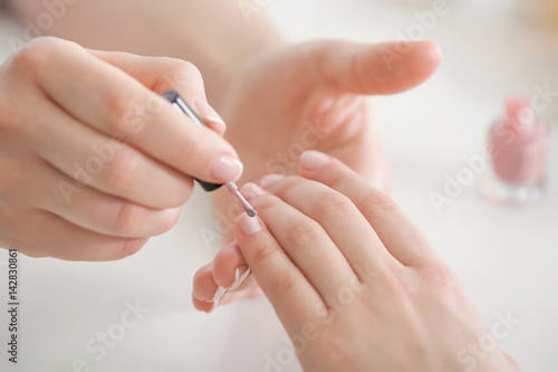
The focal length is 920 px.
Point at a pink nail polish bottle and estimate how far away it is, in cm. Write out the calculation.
Location: (518, 155)
Opposite edges: (513, 203), (523, 97)
Size in pixels = sqrt((523 - 513)^2 + (203 - 97)^2) = 106 px
Actual size: about 6.2 cm
Depth = focal length * actual size / size in pixels = 920 * 6.2 / 106 = 53.8 cm
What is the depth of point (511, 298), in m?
0.475
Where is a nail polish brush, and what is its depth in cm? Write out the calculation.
Location: (202, 123)
Opposite edges: (171, 91), (250, 216)
Size in pixels = sqrt((250 - 171)^2 + (216 - 91)^2) = 148 px
Actual size: about 5.8 cm
Depth = focal length * actual size / size in pixels = 920 * 5.8 / 148 = 36.1 cm
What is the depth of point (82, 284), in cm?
46.5
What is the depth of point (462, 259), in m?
0.496
